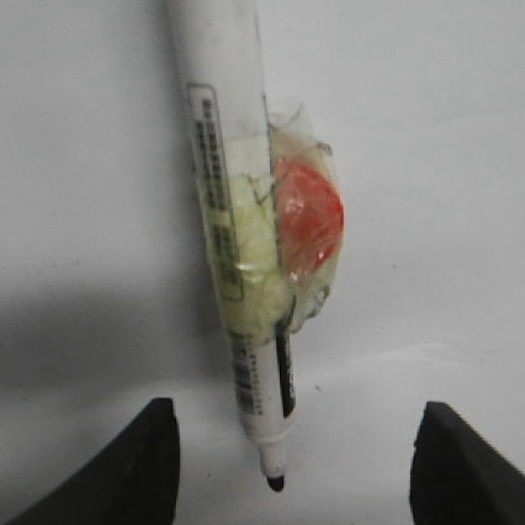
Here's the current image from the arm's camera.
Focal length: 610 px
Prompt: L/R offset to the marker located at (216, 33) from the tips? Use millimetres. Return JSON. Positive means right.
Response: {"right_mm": -14}

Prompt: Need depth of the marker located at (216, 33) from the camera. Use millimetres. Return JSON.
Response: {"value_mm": 108}

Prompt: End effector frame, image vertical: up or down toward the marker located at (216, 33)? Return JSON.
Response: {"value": "up"}

